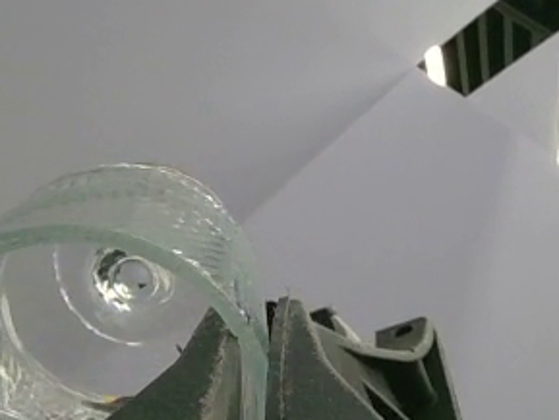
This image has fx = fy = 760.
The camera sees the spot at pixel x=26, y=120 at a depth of 30.0 inches.
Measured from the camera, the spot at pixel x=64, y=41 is 28.8 inches away.
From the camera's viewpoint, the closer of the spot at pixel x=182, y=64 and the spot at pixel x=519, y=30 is the spot at pixel x=182, y=64.
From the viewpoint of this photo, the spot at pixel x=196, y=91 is 34.9 inches away.
